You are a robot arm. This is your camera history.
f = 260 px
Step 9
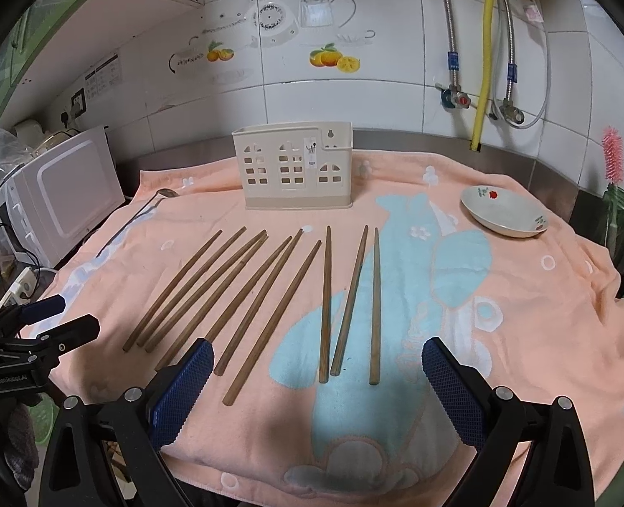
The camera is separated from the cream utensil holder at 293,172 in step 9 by 15.8 inches.
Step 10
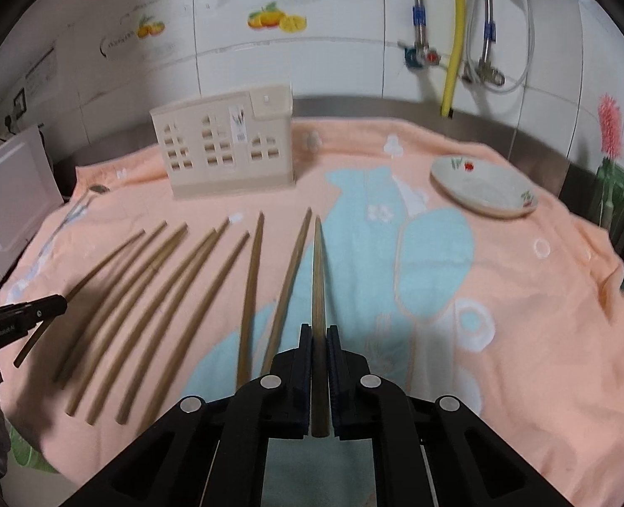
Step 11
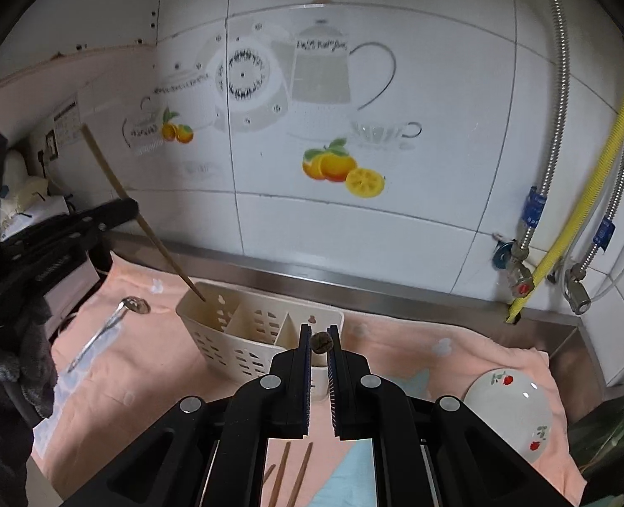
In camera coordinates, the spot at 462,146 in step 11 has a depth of 9.1 inches.
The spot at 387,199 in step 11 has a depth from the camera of 11.6 inches.
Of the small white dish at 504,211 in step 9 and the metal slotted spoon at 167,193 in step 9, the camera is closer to the small white dish.
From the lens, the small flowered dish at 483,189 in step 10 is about 13.4 inches away.
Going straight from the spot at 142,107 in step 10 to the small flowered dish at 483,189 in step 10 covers 25.6 inches.
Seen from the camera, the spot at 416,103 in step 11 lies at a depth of 8.7 inches.
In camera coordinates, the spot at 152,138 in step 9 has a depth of 21.2 inches.
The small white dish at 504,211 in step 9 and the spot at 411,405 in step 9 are 16.9 inches apart.
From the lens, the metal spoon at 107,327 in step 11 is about 14.9 inches away.
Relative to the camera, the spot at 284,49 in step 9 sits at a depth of 15.7 inches.
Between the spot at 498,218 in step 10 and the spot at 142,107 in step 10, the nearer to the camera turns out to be the spot at 498,218 in step 10.
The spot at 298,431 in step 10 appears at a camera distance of 2.3 inches.
